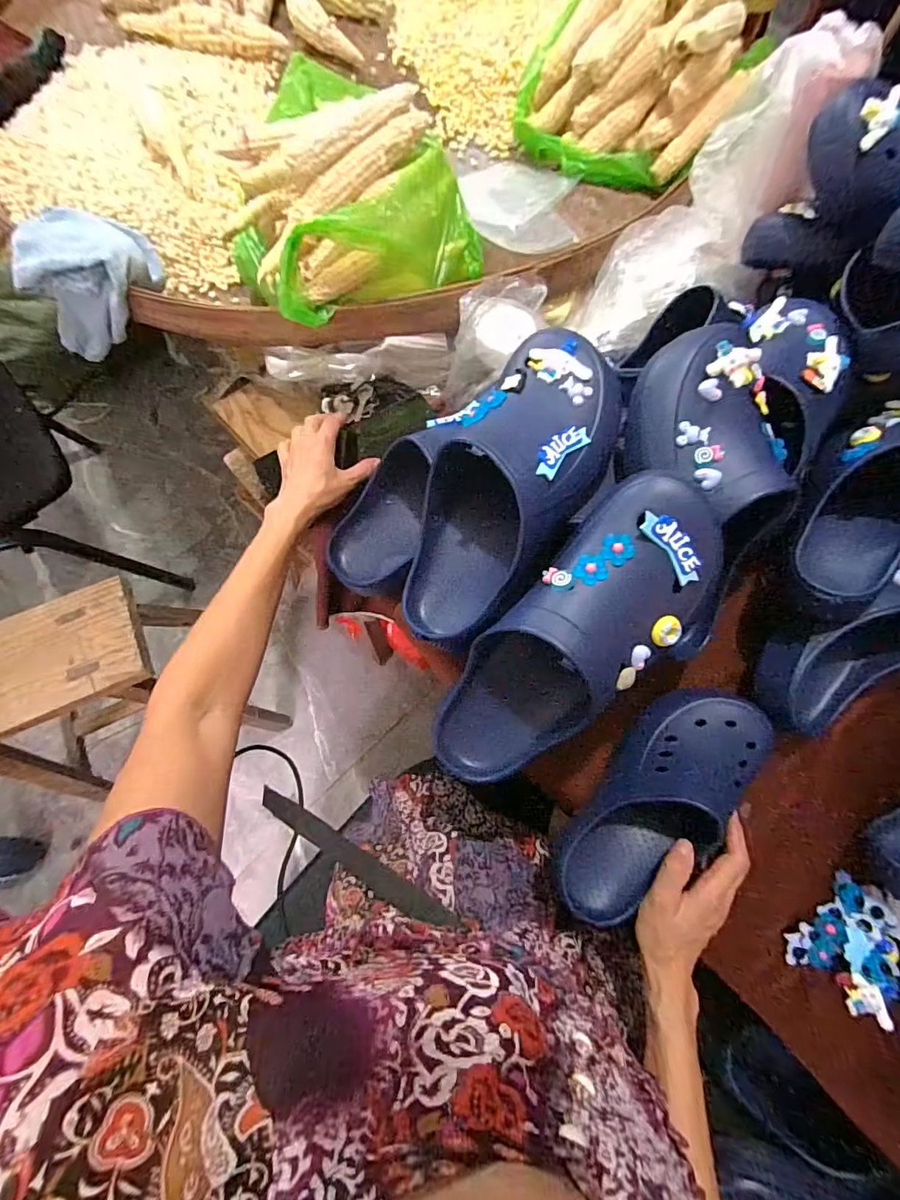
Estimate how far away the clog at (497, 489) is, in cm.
41.2
